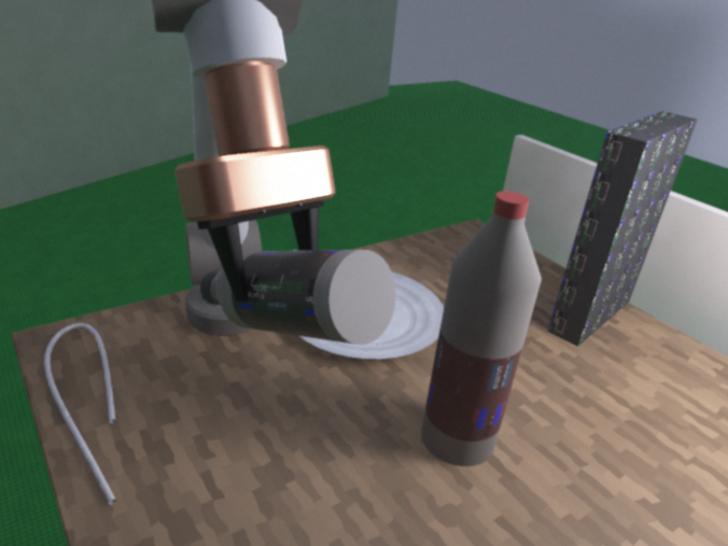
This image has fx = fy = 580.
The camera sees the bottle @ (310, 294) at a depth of 37.1 cm.
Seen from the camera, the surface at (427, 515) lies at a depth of 60.2 cm.
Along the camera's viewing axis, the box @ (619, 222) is 78.3 cm out.
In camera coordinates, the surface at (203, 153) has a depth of 68.1 cm.
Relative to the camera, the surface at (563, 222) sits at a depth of 118.5 cm.
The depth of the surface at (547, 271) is 108.7 cm.
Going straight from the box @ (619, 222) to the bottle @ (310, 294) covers 56.3 cm.
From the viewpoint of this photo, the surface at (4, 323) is 216.2 cm away.
